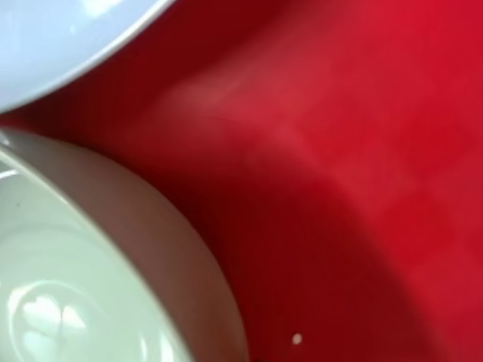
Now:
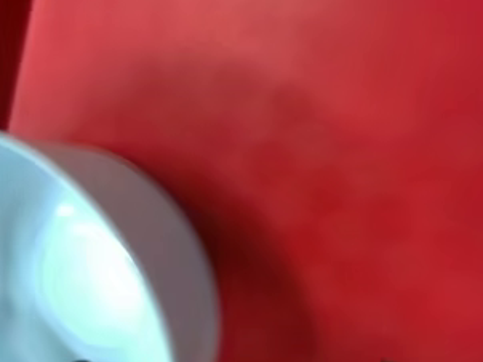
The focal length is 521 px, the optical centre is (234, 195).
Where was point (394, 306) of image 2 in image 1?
out of view
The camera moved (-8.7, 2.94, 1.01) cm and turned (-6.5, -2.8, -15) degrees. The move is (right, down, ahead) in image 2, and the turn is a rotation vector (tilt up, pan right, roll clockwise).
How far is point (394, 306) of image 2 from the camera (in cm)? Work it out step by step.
In image 1: out of view, so can't triangulate
Depth ≈ 13.8 cm
